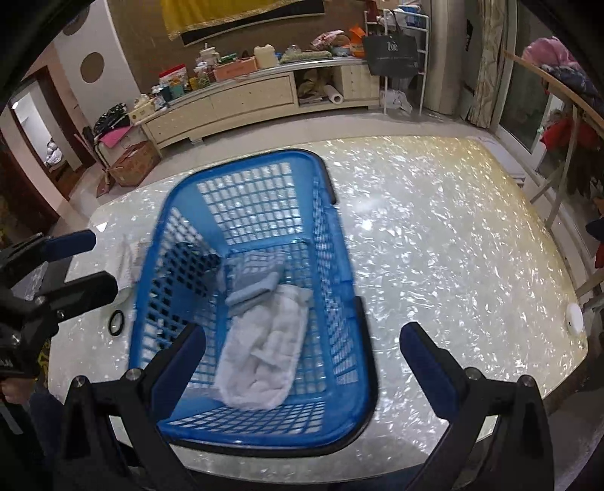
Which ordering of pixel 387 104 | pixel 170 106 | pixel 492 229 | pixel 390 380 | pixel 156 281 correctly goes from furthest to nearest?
pixel 387 104 > pixel 170 106 > pixel 492 229 > pixel 390 380 > pixel 156 281

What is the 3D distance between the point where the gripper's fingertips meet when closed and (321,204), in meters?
0.108

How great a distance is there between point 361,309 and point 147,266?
0.620 feet

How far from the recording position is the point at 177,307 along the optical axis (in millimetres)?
212

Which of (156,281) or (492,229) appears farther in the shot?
(492,229)

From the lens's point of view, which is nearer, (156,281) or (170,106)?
(156,281)

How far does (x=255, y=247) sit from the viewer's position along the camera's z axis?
0.333 metres

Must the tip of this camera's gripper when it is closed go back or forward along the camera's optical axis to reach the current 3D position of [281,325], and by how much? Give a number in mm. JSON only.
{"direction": "forward", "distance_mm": 121}

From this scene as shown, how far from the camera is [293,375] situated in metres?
0.227

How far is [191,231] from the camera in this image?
0.259 metres

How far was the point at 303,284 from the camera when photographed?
29.3 cm

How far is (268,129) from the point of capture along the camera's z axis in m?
1.384

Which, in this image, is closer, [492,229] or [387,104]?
[492,229]

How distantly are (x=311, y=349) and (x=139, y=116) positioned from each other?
180.9cm

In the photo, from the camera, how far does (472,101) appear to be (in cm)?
111.6

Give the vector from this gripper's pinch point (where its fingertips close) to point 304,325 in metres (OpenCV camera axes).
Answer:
(-0.001, 0.041, 0.126)

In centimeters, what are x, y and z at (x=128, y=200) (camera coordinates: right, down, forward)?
(-47.9, -15.5, 48.5)

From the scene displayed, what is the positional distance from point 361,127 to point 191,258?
55.30 inches

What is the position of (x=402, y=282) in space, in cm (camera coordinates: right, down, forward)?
(12.7, 3.3, 27.9)

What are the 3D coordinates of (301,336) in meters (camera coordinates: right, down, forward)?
(-0.003, 0.089, 0.249)

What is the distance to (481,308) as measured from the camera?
240 mm

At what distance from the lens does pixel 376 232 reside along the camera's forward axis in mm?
325

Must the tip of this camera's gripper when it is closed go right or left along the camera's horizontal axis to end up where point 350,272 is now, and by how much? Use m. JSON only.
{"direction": "right", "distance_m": 0.030}

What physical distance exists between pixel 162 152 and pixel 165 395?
1.968 m

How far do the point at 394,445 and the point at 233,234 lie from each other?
13.34 inches

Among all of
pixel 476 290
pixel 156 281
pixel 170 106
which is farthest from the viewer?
pixel 170 106

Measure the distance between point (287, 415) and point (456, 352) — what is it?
20.7 centimetres
